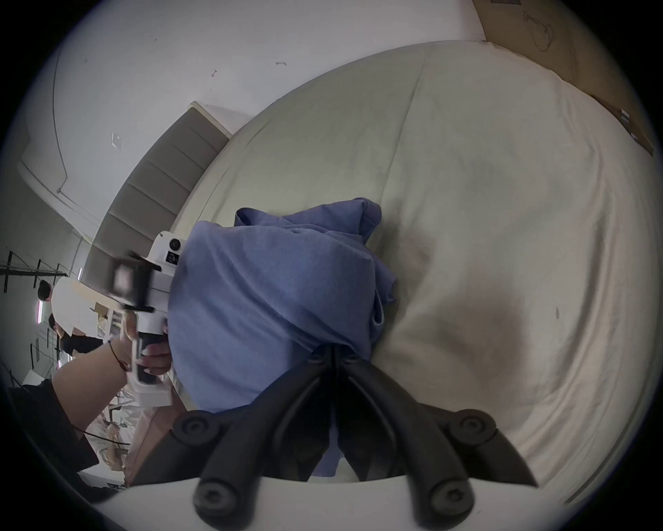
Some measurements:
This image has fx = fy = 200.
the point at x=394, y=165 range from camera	15.0 centimetres
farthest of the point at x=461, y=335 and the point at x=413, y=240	The point at x=413, y=240
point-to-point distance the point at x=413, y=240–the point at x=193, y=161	120.1 centimetres
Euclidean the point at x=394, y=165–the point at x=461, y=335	14.1 centimetres
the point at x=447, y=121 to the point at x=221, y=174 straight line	58.6 centimetres
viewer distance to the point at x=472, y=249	9.6 centimetres
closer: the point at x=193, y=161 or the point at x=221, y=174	The point at x=221, y=174
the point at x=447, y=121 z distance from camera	14.0 centimetres
